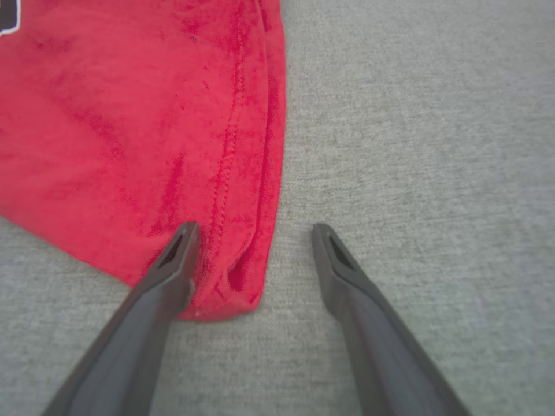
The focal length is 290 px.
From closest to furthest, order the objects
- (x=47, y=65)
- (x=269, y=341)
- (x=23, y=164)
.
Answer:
(x=269, y=341) < (x=23, y=164) < (x=47, y=65)

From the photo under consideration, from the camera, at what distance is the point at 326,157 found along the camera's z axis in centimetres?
10.9

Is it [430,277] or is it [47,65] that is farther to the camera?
[47,65]

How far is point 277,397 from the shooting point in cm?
7.2

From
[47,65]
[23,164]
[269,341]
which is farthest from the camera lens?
[47,65]

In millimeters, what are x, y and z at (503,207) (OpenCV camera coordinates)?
(72, 0, 97)

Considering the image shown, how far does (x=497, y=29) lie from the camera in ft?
0.488

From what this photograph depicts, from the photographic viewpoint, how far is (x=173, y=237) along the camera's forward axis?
9.0cm

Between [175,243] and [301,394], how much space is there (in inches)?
2.16

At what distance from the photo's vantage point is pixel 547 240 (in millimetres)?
91

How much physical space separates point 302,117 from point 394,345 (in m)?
0.088

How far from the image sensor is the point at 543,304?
0.082m

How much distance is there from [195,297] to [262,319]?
0.070 ft

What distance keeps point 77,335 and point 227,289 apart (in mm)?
48

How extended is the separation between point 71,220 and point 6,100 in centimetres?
8.2

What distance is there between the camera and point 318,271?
8.7cm

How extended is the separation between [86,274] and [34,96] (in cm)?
9.6

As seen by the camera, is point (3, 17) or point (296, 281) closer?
point (296, 281)

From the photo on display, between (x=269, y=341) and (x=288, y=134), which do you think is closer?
(x=269, y=341)

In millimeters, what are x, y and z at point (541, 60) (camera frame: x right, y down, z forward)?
(119, -67, 134)

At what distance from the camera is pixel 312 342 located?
3.08 inches

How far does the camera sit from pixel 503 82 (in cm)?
12.7

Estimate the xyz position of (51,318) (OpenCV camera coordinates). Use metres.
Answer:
(-0.072, 0.035, 0.081)
